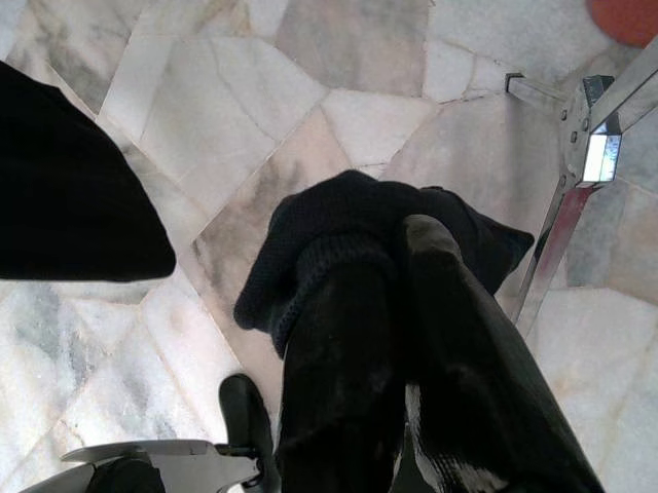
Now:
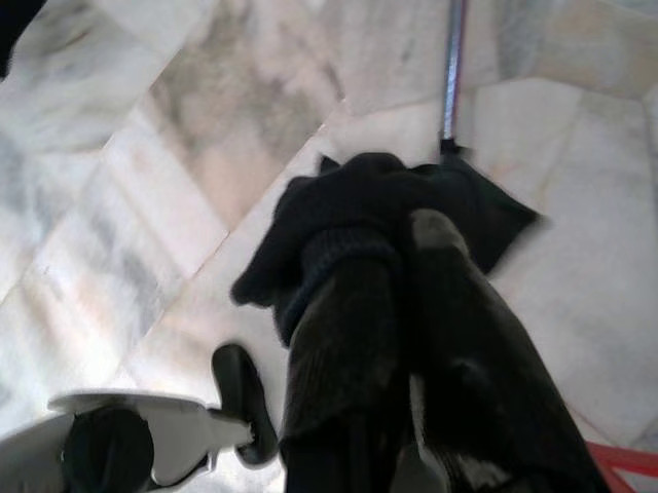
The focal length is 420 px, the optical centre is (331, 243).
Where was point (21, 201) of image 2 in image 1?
[55, 347]
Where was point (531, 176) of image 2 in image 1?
[599, 398]
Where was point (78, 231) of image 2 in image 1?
[112, 388]
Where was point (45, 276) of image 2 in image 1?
[77, 429]
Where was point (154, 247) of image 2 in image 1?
[190, 418]
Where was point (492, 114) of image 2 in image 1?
[558, 324]
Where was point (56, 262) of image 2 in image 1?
[87, 417]
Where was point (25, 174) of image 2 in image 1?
[61, 316]
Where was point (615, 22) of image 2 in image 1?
out of view
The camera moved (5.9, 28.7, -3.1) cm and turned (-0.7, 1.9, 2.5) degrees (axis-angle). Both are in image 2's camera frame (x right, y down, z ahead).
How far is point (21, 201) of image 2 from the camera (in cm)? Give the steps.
Match in image 1: (55, 347)
Lens distortion: small
Corrected for the turn = (55, 347) rotated by (0.7, -1.9, -2.5) degrees = (40, 356)
Disparity in y = 356 - 201 = 155 px
Pixels from centre = 356 - 243 = 113 px
Depth = (focal length × move down - pixels from centre × move ahead) / disparity = (420 × 28.7 - 113 × (-3.1)) / 155 = (12054 - (-350.3)) / 155 = 12404.3 / 155 = 80.0 cm
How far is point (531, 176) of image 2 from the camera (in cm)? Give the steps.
Match in image 1: (599, 398)
Lens distortion: small
Corrected for the turn = (599, 398) rotated by (0.7, -1.9, -2.5) degrees = (585, 378)
Disparity in y = 378 - 176 = 202 px
Pixels from centre = 378 - 243 = 135 px
Depth = (focal length × move down - pixels from centre × move ahead) / disparity = (420 × 28.7 - 135 × (-3.1)) / 202 = (12054 - (-418.5)) / 202 = 12472.5 / 202 = 61.7 cm
